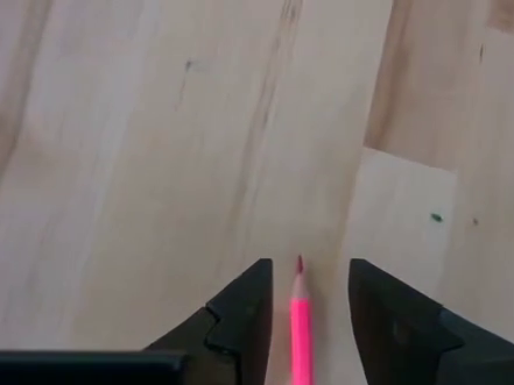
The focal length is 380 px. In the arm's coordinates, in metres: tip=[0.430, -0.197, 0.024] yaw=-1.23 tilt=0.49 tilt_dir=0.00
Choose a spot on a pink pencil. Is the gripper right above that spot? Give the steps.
Pink pencil: at (300, 349)
Spot straight below the gripper: (294, 273)
Error right in the image ≈ 0.001 m
Error up in the image ≈ -0.027 m
Image right, in the arm's axes = (cos(yaw), sin(yaw)) = (cos(-1.23), sin(-1.23)) = (0.334, -0.942)
Image up, in the arm's axes = (-sin(yaw), cos(yaw)) = (0.942, 0.334)
Move = error right * image right + error up * image up = 0.001 * (0.334, -0.942) + (-0.027) * (0.942, 0.334) = (-0.025, -0.010) m
Target = tip + move = (0.430, -0.197) + (-0.025, -0.010) = (0.405, -0.207) m
Length of the move = sqrt((-0.025)^2 + (-0.010)^2) = 0.027 m
Lined up (within 0.02 m)? 0.027 >= 0.02, so no
